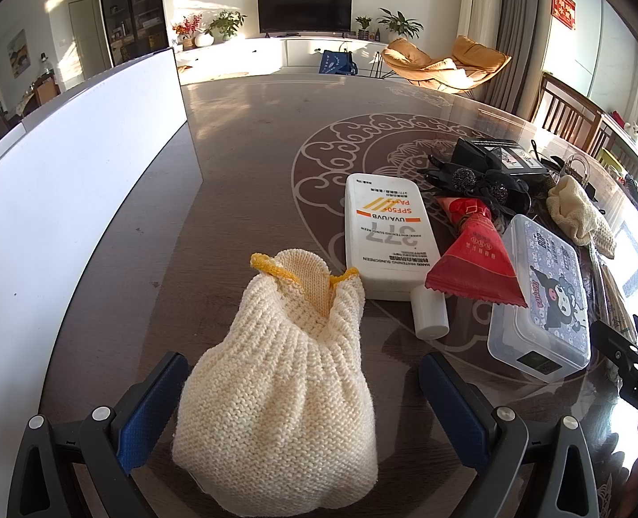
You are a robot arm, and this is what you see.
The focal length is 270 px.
Give the depth of the spot at (83, 351) relative to the camera. Answer in mm.
102
So which is further, the red packet at (476, 261) or the white sunscreen bottle at (387, 234)?
white sunscreen bottle
So how far is the red packet at (476, 261) from the black hair clip at (478, 181)? Answer in mm.
88
What is the direct line distance between the spot at (512, 347) and the white sunscreen bottle at (387, 234)? Answer in mm.
82
For the black hair clip at (478, 181) and the spot at (457, 306), whose distance to the camera is larger?
black hair clip at (478, 181)
